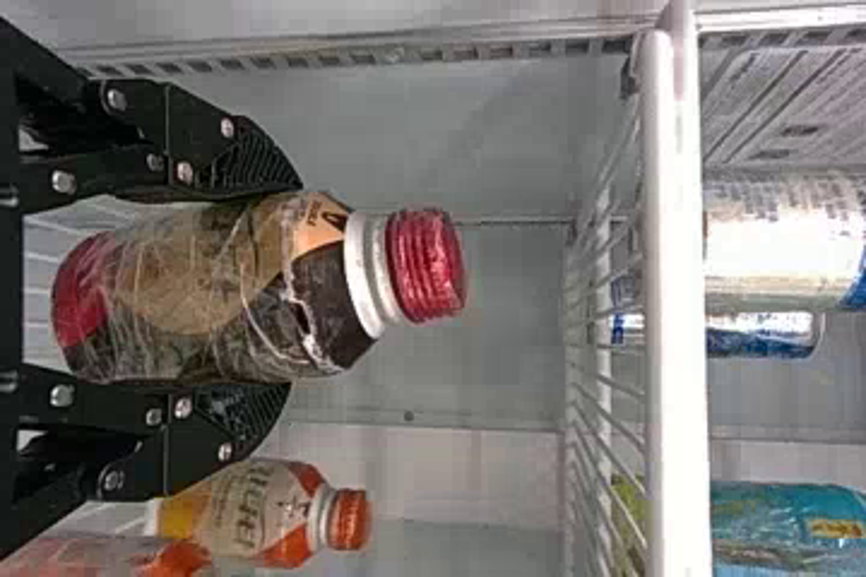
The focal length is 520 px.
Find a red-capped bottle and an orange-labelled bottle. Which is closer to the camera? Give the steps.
Red-capped bottle: pixel (256, 289), depth ≈ 13.4 cm
Orange-labelled bottle: pixel (263, 510), depth ≈ 32.4 cm
Compare the depths: 13.4 < 32.4
Closer: red-capped bottle
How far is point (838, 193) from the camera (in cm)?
17.3
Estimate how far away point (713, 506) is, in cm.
30.4
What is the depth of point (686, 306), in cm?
13.7
